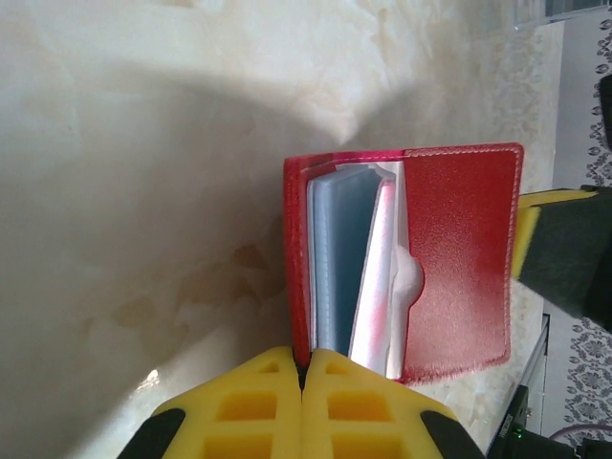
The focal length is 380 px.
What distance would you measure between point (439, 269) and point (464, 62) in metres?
0.160

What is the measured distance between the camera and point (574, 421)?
0.664 meters

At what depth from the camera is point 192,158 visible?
0.097m

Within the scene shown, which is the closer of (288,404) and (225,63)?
(288,404)

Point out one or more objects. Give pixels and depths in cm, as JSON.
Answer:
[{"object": "pale marbled table", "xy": [125, 191], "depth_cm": 8.5}, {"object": "small red folding card holder", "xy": [459, 249], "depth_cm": 15.1}]

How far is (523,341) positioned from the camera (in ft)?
1.627

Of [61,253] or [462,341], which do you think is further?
[462,341]

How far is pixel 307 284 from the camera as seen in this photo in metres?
0.095

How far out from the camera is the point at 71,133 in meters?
0.076

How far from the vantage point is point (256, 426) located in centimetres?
5.9

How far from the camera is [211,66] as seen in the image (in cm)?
9.9

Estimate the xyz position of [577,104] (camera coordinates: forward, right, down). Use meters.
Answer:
(0.566, 0.422, -0.195)

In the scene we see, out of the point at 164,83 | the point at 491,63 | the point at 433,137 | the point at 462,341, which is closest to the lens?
the point at 164,83

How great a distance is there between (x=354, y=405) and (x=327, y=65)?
0.113 meters

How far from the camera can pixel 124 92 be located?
8.3 centimetres

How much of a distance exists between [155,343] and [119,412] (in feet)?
0.056

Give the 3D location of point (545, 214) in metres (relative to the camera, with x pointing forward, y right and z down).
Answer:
(0.166, 0.110, -0.008)

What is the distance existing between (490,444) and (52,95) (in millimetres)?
477
